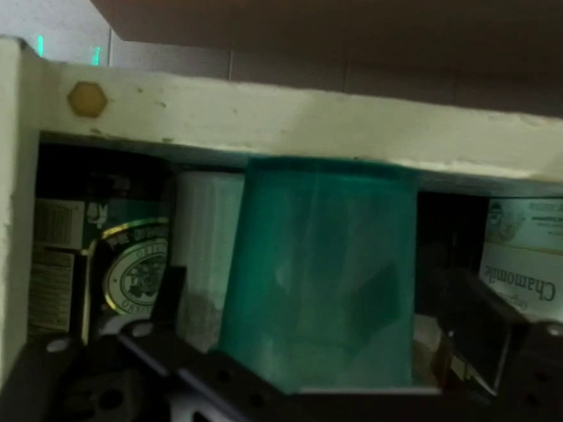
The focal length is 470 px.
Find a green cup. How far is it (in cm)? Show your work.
Location: (322, 251)
Edge pixels: (229, 273), (414, 277)
Apparent size = √((414 − 229)² + (277 − 273)²) = 185 px
Real size ≈ 6.8 cm
Distance = focal length × real size / apparent size = 470 × 6.8 / 185 = 17.3 cm
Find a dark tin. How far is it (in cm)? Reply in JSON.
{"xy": [136, 276], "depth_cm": 20.0}
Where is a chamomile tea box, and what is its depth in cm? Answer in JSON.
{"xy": [534, 256], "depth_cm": 23.6}
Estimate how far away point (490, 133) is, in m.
0.158
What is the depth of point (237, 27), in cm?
32.6
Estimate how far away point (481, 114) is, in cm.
15.7
